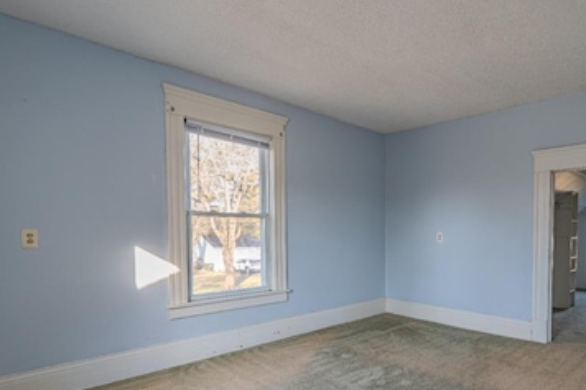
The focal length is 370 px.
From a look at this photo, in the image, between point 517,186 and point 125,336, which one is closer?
point 125,336

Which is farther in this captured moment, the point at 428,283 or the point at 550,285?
the point at 428,283

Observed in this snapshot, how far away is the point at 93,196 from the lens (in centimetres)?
316

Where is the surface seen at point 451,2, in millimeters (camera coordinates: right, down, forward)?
(1025, -1175, 2375)

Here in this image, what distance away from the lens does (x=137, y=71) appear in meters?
3.50

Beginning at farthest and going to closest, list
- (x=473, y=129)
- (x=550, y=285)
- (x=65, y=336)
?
(x=473, y=129) → (x=550, y=285) → (x=65, y=336)

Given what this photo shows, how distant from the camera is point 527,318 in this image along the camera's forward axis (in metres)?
3.57

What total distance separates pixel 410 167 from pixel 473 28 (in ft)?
8.54

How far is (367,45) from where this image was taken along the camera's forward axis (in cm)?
297

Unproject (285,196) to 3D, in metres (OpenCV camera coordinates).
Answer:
(-0.03, 0.07, 4.27)

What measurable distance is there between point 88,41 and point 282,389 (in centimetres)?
306

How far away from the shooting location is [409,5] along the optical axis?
8.05 ft

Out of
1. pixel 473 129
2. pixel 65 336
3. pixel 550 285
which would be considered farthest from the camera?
pixel 473 129

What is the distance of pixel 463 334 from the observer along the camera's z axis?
385cm

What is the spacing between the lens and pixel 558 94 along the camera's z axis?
11.9 feet

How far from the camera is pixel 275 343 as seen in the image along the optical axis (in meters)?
3.87

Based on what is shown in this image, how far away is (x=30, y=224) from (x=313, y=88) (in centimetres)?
261

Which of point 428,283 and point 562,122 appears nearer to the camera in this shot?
point 562,122

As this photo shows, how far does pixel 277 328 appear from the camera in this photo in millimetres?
3982

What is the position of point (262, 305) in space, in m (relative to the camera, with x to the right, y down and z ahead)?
(-0.29, 1.23, 3.93)

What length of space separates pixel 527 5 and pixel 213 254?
324 centimetres

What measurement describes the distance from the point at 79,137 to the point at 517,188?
13.8ft

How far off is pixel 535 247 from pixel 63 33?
15.2ft
